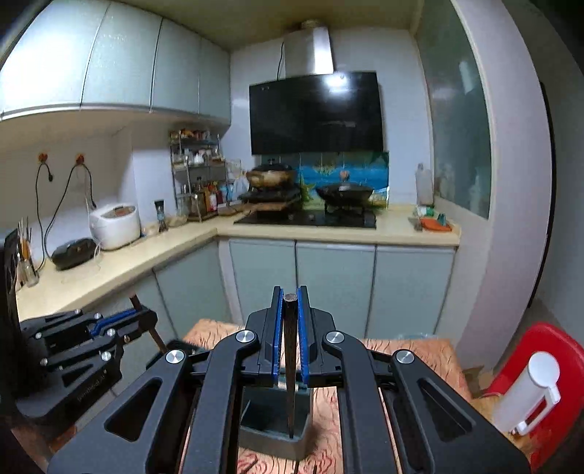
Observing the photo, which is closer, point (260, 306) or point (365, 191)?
point (365, 191)

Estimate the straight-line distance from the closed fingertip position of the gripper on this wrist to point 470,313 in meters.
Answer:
0.84

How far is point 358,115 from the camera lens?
1.14 metres

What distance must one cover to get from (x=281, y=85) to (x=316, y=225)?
3.107ft

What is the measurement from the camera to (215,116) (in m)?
1.33

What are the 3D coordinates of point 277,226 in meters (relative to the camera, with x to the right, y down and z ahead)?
(-0.062, -0.064, 1.089)

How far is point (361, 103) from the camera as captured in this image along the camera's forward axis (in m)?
1.10

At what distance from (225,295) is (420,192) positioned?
52.72 inches

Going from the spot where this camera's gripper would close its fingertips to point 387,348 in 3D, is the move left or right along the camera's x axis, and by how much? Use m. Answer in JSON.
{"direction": "right", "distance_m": 0.215}

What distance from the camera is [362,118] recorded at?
3.724 feet

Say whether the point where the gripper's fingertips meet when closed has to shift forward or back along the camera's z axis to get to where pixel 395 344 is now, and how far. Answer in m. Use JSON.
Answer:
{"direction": "forward", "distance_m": 0.302}

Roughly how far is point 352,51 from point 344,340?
5.564ft

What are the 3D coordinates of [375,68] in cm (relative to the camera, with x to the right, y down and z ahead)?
(56.1, -112.3, 108.1)

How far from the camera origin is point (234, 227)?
1124mm

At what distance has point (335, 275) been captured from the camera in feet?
3.33

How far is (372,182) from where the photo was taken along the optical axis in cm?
134.7

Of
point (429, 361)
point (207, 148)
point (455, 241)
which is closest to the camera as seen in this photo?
point (429, 361)

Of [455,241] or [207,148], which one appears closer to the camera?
[455,241]

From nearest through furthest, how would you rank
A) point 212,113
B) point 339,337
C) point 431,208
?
point 339,337 < point 431,208 < point 212,113

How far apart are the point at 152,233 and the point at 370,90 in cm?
149.1

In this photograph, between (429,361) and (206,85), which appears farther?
(206,85)

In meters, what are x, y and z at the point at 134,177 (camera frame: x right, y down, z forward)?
(-0.854, -0.339, 0.989)

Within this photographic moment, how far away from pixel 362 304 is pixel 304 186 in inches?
34.02

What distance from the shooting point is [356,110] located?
44.48 inches

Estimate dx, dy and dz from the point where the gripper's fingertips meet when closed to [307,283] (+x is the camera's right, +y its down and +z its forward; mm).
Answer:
(85, 180, 951)

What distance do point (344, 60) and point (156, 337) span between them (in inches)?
65.88

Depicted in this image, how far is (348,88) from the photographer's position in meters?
1.09
